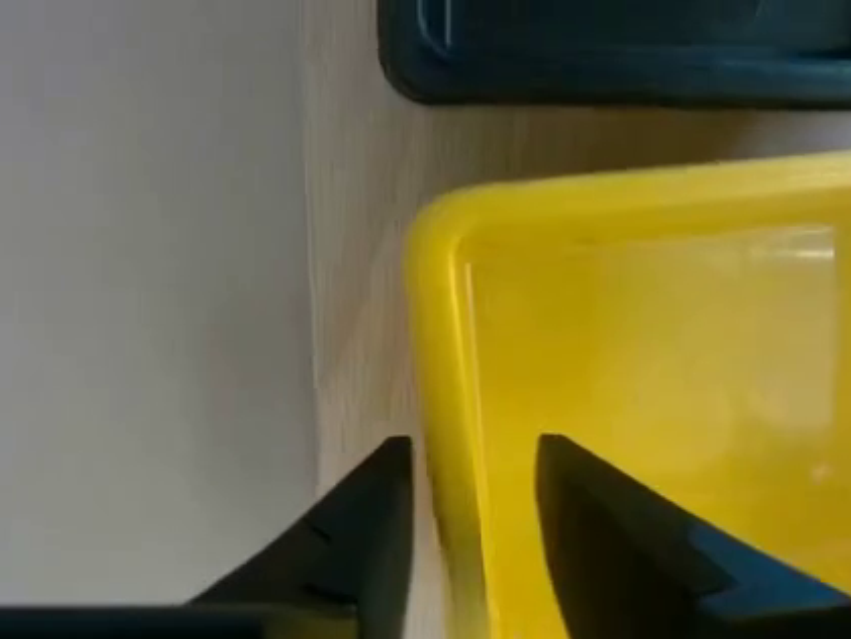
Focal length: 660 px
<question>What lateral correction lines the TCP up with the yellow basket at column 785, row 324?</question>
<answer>Right by 7.6 centimeters.</answer>
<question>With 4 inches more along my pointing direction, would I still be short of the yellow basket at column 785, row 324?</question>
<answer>No.</answer>
